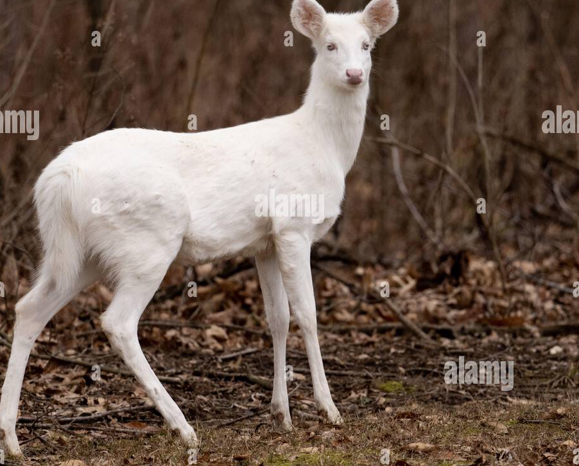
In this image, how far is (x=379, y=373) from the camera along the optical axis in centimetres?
811

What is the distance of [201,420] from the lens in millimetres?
7058

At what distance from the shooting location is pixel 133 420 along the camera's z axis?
7.05m

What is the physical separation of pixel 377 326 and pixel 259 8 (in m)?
8.70

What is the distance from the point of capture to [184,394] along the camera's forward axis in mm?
7586

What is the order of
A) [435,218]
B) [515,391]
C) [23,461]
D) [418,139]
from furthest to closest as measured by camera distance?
[418,139] > [435,218] > [515,391] > [23,461]

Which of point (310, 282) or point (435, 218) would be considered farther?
point (435, 218)

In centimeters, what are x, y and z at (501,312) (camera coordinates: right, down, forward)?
(195, 73, 967)

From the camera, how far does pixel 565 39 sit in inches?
600

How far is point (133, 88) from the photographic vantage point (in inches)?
467

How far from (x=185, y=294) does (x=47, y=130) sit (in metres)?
2.60

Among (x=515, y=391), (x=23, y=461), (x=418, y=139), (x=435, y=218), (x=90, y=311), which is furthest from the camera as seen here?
(x=418, y=139)

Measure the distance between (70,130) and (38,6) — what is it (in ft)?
9.45

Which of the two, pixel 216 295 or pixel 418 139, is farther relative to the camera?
pixel 418 139

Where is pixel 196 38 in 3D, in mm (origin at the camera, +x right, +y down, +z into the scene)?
(-1501, -3147, 16965)

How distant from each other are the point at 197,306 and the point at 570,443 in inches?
168

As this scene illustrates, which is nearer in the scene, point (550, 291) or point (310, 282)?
point (310, 282)

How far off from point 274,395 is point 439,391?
1447mm

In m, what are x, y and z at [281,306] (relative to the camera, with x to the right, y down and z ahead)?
(-0.05, 0.50, 7.10)

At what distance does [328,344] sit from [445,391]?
1499 millimetres

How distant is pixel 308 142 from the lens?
6.97 m

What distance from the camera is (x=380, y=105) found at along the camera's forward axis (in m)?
14.0

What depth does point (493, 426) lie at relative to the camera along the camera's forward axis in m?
6.60
